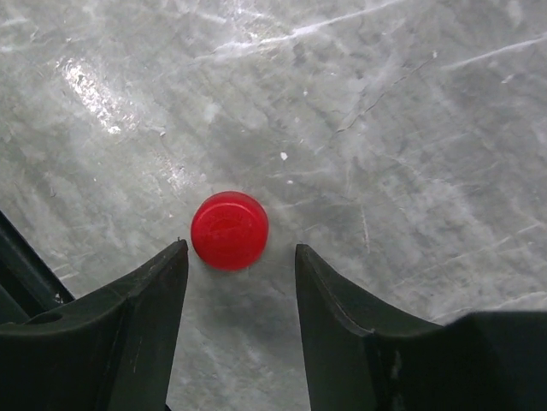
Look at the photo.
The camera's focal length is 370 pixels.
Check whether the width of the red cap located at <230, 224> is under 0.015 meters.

no

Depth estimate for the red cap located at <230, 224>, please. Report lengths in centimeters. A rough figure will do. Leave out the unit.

15

